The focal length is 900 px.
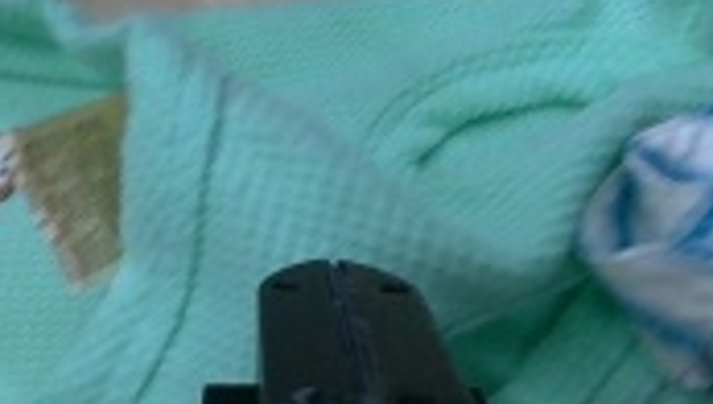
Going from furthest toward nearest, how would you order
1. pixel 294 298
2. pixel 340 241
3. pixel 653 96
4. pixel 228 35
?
pixel 228 35
pixel 653 96
pixel 340 241
pixel 294 298

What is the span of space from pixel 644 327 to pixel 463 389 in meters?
0.068

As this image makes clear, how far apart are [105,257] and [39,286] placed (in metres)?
0.015

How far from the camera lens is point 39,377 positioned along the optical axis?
0.517ft

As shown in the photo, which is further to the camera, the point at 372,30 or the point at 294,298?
the point at 372,30

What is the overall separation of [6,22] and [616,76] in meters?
0.132

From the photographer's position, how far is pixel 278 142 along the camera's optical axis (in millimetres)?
122

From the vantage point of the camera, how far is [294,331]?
0.278 feet

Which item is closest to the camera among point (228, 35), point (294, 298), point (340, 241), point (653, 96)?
point (294, 298)

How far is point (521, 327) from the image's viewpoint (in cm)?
15.2

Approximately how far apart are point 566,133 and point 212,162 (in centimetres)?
8.3

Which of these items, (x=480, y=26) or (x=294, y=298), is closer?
(x=294, y=298)

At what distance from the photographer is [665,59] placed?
0.651 feet

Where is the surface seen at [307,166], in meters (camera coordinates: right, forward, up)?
(-0.007, 0.120, 0.005)

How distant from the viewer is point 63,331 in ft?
0.532

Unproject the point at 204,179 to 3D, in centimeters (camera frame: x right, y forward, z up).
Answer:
(-2.1, 12.4, 0.3)

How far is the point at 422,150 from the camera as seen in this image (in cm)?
19.2

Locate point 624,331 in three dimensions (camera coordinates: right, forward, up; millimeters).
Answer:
(41, 144, -20)

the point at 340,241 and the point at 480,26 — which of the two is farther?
the point at 480,26

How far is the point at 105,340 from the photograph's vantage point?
155 millimetres

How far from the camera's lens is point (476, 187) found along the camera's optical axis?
0.593ft

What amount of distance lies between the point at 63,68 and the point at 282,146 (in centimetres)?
9.7

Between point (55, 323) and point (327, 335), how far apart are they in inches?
3.78
